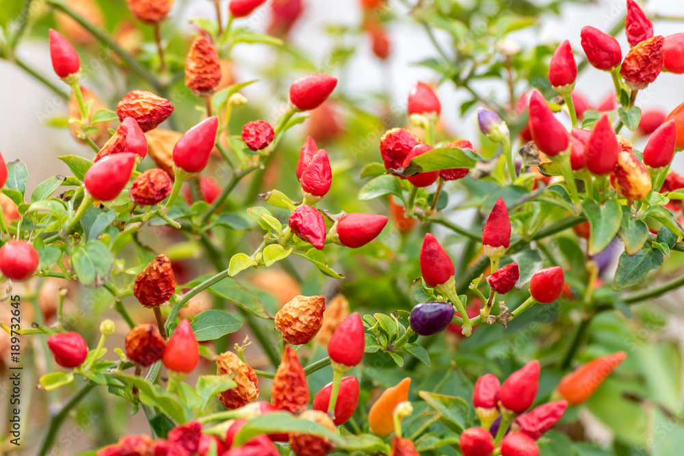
Q1. I need the actual distance from the red chili pepper @ (588, 378) to the green leaf @ (282, 426), not the on-screen one. Answer in cm.
A1. About 15.4 centimeters

Q2. Need the green stem @ (334, 392)'s length. Answer in cm.
A2. About 1.7 centimeters

Q3. So how far away from us is the red chili pepper @ (588, 378) in this picture in cm?
A3. About 36.5 centimeters

Q4. Give the true size of the red chili pepper @ (588, 378) along its longest axis. Answer in cm.
A4. About 3.1 centimeters

Q5. How wide is the green stem @ (334, 392) where the fingers would close on it in cm?
A5. About 0.3 centimeters

